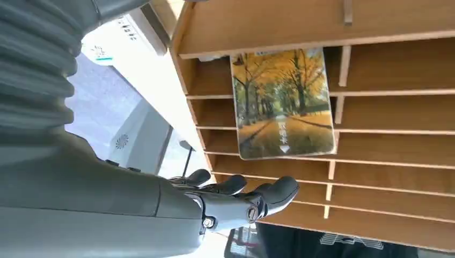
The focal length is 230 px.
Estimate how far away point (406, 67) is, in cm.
12.5
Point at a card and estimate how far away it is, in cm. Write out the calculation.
Pixel: (281, 102)
Edges: (235, 107), (329, 100)
Size in pixels = sqrt((329 - 235)^2 + (107 - 100)^2) = 94 px
Real size: about 5.4 cm
Depth = focal length * real size / size in pixels = 230 * 5.4 / 94 = 13.2 cm
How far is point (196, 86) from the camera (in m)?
0.162
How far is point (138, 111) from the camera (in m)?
1.419
